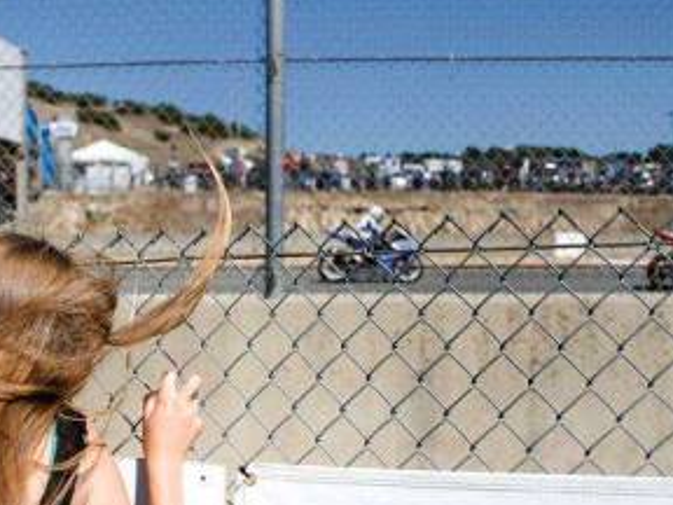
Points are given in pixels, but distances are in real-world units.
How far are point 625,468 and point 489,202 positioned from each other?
131cm

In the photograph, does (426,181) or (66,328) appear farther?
(426,181)

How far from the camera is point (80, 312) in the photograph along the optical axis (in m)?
1.36

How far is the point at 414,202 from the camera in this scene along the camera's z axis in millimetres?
4462

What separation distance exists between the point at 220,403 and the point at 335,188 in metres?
1.21

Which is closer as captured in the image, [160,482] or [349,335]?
[160,482]

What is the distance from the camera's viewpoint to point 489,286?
3362mm

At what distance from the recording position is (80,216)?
18.8 m

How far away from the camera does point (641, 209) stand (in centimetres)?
387

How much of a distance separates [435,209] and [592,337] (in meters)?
1.11

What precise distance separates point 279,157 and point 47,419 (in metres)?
2.15

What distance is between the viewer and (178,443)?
1446 millimetres

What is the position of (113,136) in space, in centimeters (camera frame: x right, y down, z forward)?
(-1612, -819, 6382)

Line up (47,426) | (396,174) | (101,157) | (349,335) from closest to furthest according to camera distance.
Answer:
(47,426), (349,335), (396,174), (101,157)

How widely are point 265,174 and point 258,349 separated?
725 mm

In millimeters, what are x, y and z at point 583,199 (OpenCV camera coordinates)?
(1031, -209, 3858)

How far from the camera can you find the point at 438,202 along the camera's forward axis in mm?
4330

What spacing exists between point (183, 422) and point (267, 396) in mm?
2307

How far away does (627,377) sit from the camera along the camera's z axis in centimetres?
371

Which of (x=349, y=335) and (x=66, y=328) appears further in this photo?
(x=349, y=335)

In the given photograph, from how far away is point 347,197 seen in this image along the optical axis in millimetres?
4684

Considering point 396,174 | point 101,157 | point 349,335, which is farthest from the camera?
point 101,157

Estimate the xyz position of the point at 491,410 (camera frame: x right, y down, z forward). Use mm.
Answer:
(651, 671, 3730)
